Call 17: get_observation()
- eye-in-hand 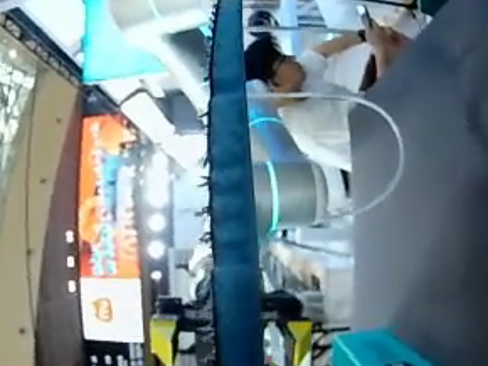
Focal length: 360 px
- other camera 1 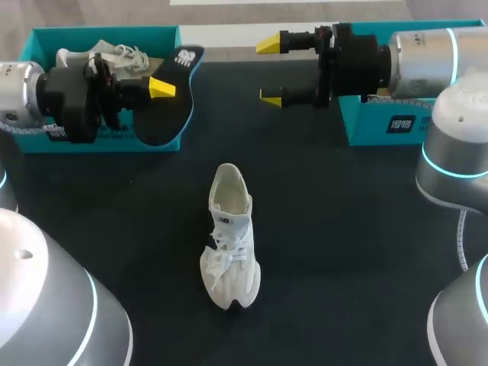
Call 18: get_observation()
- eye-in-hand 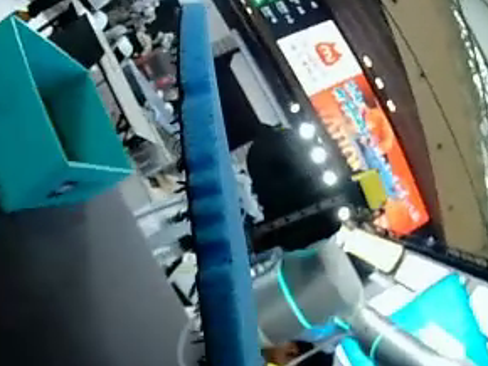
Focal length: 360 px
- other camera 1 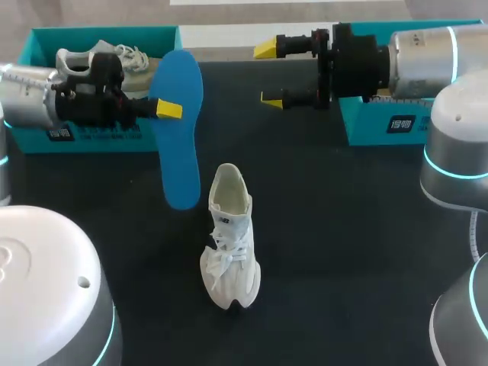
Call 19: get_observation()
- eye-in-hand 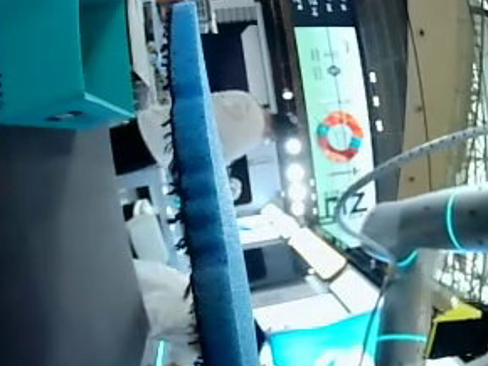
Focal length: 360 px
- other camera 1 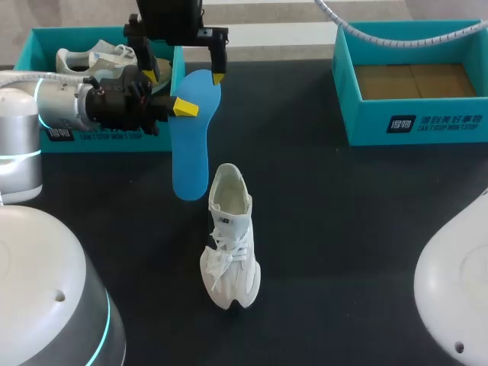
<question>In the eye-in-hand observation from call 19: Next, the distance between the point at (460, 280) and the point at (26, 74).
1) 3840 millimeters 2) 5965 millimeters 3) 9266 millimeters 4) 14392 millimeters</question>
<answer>2)</answer>
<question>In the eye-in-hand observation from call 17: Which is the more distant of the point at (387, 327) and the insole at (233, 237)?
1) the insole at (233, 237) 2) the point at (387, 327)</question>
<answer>2)</answer>
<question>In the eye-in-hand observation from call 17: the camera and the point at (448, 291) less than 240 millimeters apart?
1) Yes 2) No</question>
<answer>2)</answer>
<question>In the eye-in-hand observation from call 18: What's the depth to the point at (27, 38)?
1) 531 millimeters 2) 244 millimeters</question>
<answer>1)</answer>
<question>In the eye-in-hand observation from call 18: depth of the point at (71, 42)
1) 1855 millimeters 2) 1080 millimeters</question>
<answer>1)</answer>
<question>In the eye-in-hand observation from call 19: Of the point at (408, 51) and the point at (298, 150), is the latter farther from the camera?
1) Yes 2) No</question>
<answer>1)</answer>
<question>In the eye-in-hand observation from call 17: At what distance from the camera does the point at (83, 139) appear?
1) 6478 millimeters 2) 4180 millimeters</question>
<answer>1)</answer>
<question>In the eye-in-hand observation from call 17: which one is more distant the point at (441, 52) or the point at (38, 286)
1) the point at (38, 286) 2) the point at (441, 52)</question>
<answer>1)</answer>
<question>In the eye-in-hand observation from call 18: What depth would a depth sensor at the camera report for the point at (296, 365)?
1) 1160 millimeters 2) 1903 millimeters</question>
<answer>1)</answer>
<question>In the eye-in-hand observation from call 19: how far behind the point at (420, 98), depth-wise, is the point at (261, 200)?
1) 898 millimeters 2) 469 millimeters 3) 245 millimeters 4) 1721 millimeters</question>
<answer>4)</answer>
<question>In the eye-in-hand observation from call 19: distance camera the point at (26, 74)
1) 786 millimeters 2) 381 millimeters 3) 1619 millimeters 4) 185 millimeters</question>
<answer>2)</answer>
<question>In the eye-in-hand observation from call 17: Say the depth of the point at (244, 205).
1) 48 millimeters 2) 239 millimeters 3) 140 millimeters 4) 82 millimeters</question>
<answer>4)</answer>
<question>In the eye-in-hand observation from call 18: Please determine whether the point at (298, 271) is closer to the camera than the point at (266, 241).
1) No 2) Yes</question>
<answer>1)</answer>
